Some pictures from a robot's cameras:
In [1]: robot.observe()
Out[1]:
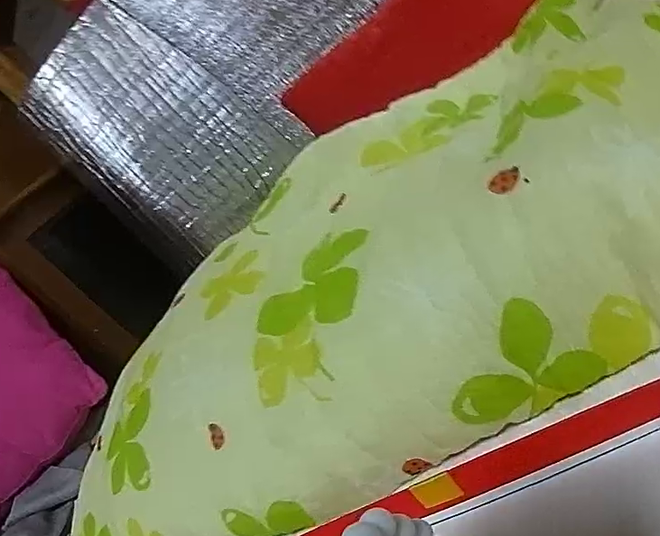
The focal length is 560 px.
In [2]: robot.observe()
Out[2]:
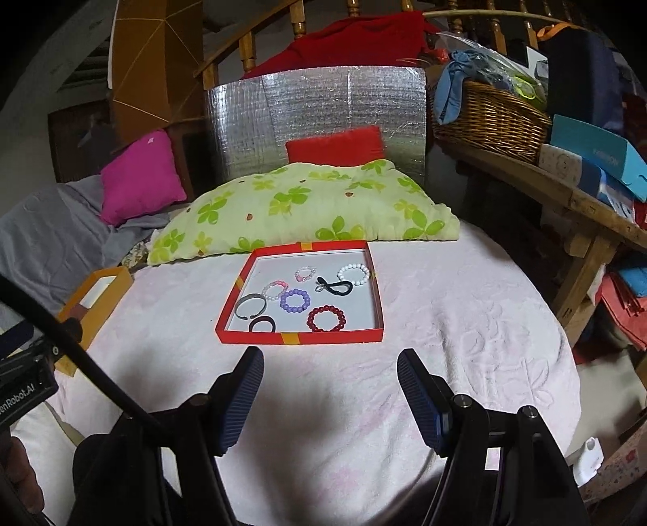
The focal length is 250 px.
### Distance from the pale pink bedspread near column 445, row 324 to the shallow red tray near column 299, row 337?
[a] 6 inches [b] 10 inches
b

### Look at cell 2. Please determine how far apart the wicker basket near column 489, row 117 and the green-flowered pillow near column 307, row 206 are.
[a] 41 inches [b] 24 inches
b

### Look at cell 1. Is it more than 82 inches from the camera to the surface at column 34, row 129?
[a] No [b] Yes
a

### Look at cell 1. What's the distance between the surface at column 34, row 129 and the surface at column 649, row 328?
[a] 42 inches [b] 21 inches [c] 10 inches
a

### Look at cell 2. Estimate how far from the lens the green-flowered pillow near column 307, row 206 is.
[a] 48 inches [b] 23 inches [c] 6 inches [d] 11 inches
b

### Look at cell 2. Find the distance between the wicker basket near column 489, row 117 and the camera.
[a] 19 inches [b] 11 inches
a

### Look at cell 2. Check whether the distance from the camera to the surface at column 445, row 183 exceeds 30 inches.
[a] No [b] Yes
b

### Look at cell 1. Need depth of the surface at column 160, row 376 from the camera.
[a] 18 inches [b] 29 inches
a

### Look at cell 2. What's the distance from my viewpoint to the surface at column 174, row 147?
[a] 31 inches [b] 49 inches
a

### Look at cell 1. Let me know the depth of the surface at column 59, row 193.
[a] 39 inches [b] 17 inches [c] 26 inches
a

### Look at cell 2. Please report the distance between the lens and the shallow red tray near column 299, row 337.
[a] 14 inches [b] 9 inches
a

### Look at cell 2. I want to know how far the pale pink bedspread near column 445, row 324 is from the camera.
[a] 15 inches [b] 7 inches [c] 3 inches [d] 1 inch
a

